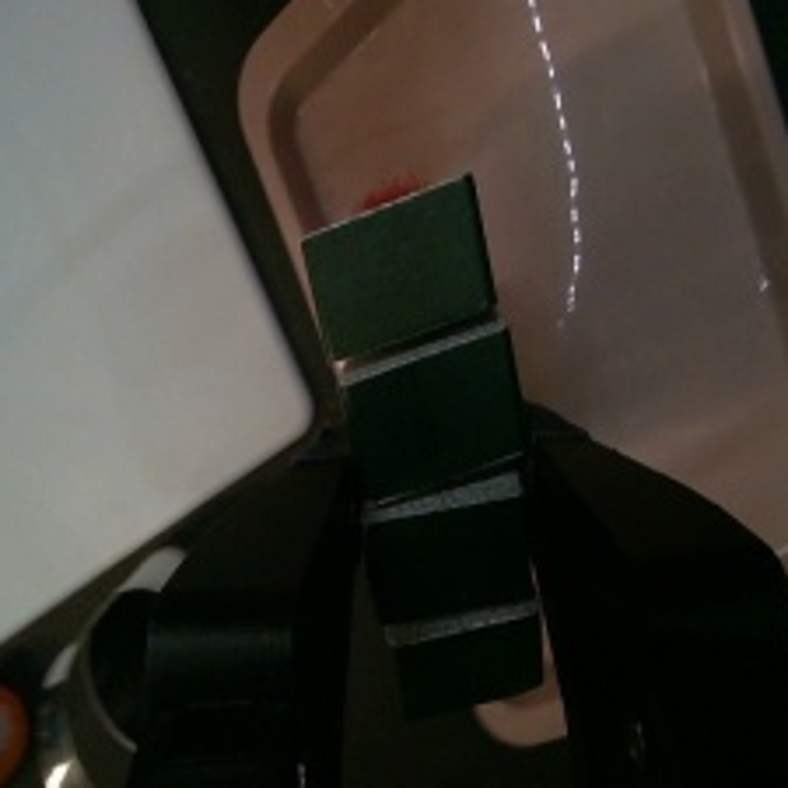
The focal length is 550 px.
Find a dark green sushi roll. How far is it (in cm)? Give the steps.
Position in the image: (408, 288)
Opposite edges: (356, 465), (524, 431)
Apparent size = sqrt((524 - 356)^2 + (465 - 431)^2) = 171 px
Actual size ≈ 3.4 cm
Depth = focal length * actual size / apparent size = 550 * 3.4 / 171 = 10.9 cm
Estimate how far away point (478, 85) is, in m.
0.187
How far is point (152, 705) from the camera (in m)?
0.071
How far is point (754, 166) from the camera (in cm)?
17.8
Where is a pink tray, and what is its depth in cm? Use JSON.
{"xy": [656, 236], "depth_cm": 18.7}
